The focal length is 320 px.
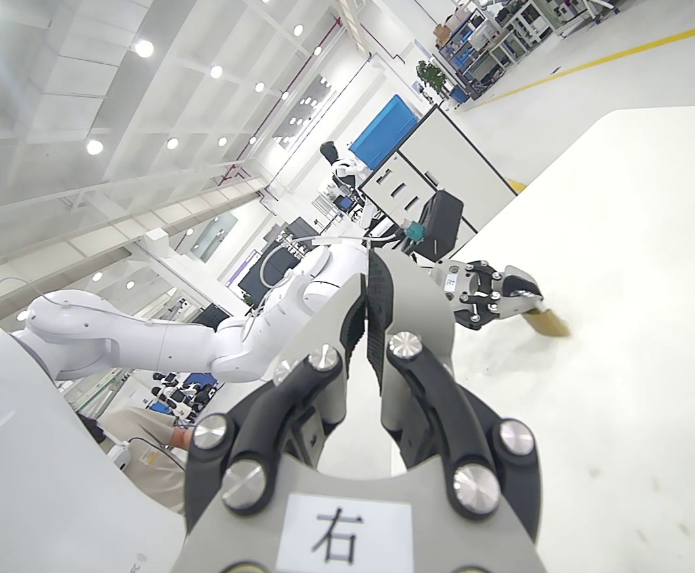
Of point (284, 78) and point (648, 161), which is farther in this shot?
point (284, 78)

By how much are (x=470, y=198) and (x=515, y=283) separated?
196.5 cm

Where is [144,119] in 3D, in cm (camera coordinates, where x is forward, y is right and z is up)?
(406.7, -278.6, 229.7)

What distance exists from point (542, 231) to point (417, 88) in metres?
6.627

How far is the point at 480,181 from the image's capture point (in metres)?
2.023

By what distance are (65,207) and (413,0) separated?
5.936 m

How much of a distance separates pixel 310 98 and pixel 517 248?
6735 millimetres

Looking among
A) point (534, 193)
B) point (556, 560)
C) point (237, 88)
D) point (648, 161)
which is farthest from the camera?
point (237, 88)

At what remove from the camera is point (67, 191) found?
12.198ft

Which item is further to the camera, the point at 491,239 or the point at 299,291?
the point at 491,239

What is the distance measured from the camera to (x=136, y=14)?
279.9cm

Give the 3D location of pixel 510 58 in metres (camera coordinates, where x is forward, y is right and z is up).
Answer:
(4.867, 2.751, 3.826)

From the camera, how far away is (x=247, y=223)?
6169 mm

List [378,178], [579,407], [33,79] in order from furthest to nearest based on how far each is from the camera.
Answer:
[33,79]
[378,178]
[579,407]

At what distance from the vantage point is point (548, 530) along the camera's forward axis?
23.2cm

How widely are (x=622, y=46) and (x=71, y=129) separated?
557.7 centimetres

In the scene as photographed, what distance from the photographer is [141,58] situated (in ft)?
10.684

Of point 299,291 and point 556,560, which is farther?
point 299,291

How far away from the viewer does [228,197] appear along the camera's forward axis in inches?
247.71

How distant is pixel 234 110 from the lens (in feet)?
18.046

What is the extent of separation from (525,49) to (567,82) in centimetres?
252.3

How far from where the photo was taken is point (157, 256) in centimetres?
500.1

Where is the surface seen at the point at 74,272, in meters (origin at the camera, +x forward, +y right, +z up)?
(4.184, -3.813, 0.186)
